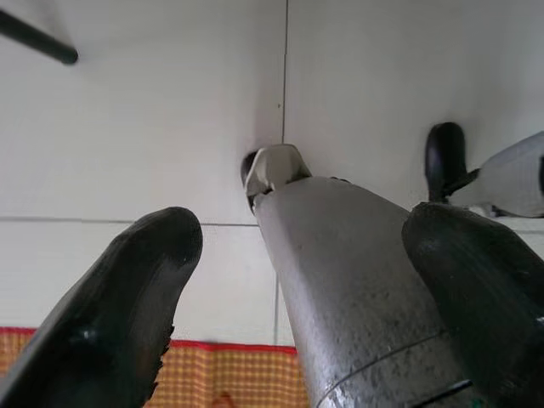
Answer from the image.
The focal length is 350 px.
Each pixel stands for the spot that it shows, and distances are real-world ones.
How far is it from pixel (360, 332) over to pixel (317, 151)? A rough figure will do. Approximately 54 cm.
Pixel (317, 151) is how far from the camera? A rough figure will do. Around 62 cm.
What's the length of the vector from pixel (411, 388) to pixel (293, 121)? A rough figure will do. About 56 cm apart.
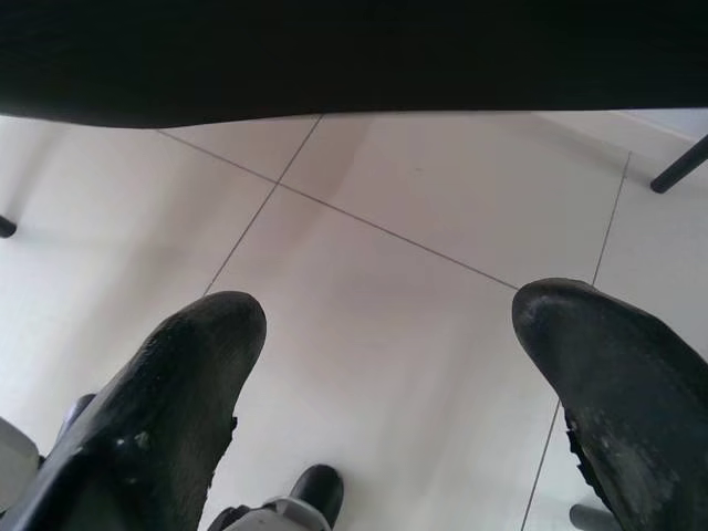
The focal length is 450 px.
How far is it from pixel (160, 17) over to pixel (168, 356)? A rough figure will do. Approximately 5 cm.
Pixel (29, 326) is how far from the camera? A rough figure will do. Around 72 cm.
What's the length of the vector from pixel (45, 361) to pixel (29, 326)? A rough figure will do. About 7 cm apart.
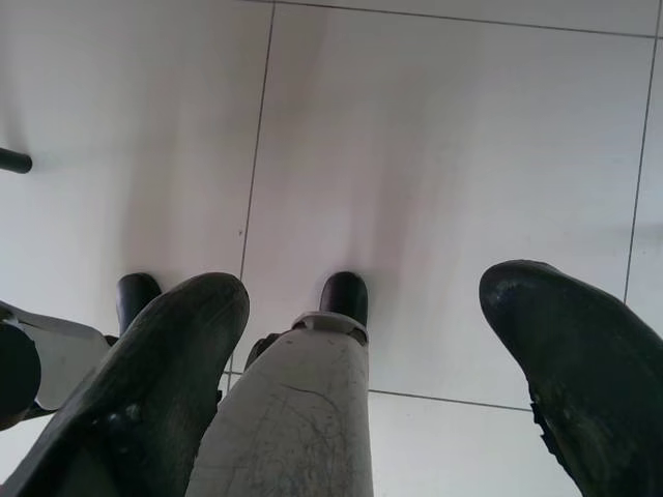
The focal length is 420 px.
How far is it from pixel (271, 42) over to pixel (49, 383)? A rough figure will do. Approximately 55 cm.
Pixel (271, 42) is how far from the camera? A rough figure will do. Around 67 cm.
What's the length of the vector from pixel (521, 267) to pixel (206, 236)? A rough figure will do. About 61 cm apart.
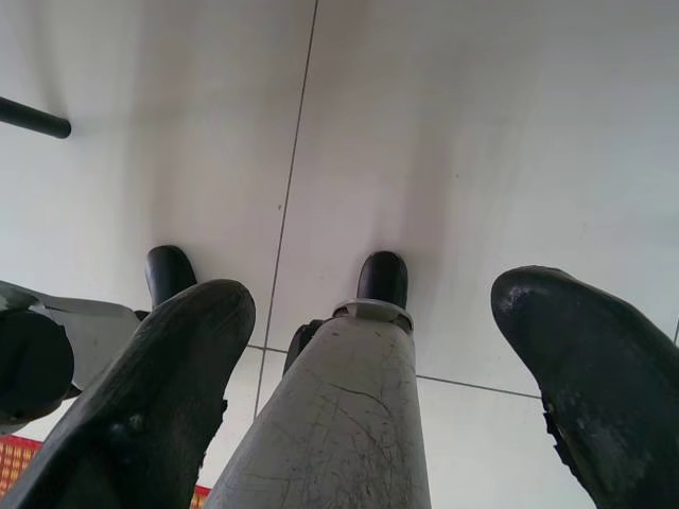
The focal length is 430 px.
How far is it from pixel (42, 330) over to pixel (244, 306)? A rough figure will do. Approximately 30 cm.
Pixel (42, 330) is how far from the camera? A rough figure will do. Around 32 cm.
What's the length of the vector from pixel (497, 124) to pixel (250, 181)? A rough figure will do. About 37 cm apart.
